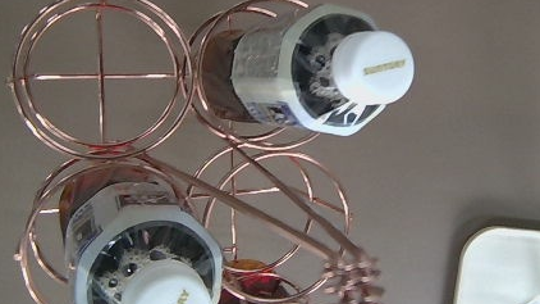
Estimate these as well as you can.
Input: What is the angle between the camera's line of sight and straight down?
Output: Roughly 11 deg
